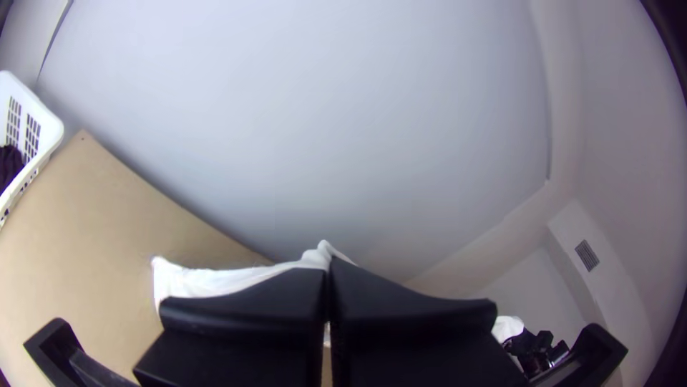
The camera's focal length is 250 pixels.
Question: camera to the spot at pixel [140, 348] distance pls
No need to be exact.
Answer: 27 cm

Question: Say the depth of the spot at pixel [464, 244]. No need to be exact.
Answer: 112 cm

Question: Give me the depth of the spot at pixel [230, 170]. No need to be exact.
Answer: 66 cm

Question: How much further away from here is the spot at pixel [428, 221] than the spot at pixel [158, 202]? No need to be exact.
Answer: 44 cm

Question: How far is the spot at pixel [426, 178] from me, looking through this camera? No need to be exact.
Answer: 80 cm

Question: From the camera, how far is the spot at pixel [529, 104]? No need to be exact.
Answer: 65 cm

